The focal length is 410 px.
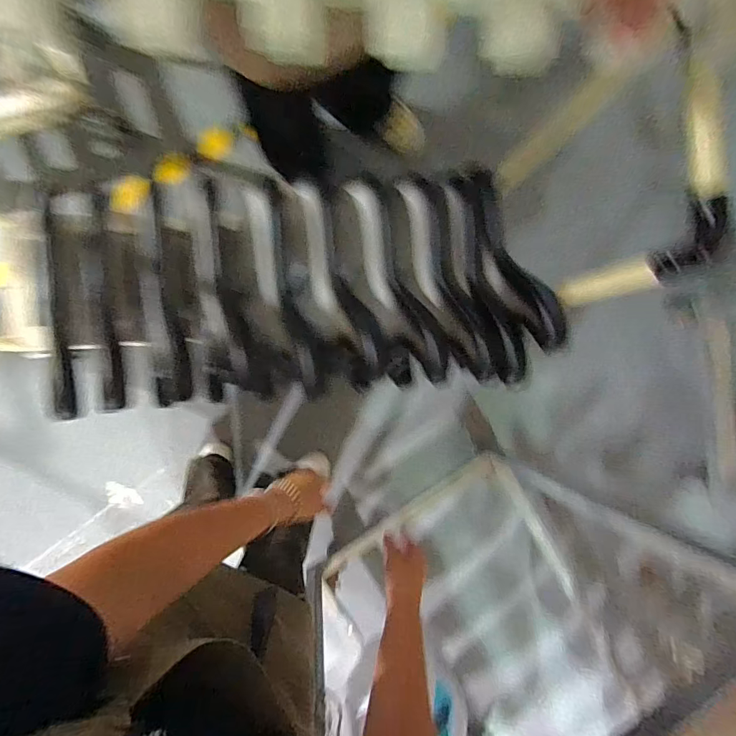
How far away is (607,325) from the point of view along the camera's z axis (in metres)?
1.19

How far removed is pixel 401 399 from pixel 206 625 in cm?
77.3

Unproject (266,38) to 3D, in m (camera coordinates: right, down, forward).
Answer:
(-0.087, -0.283, 0.349)

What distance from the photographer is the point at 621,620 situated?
1.14 metres

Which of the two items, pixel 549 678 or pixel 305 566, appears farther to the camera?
pixel 549 678

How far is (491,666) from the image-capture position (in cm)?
115.1

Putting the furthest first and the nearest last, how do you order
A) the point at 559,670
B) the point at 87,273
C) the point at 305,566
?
1. the point at 559,670
2. the point at 305,566
3. the point at 87,273

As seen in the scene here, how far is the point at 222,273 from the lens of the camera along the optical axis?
75.2 centimetres

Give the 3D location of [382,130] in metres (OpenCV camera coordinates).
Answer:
(0.039, -0.662, 1.130)

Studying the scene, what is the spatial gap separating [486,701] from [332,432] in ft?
2.82

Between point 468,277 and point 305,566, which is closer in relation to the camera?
point 468,277

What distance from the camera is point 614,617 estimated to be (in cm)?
113.7

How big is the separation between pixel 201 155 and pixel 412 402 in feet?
2.95

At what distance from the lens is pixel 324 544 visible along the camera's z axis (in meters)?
1.08

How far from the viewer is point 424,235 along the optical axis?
79.7 cm

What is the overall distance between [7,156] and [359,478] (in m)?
1.21

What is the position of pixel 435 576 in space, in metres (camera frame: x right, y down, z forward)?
(0.191, 0.594, 1.158)

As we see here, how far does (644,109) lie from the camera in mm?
1037

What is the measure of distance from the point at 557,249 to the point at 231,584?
4.360 ft

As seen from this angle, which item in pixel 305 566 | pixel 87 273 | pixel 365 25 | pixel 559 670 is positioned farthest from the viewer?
pixel 559 670

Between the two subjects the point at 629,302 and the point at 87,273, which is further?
the point at 629,302

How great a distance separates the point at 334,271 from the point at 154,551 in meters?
0.57

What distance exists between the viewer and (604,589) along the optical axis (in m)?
1.16
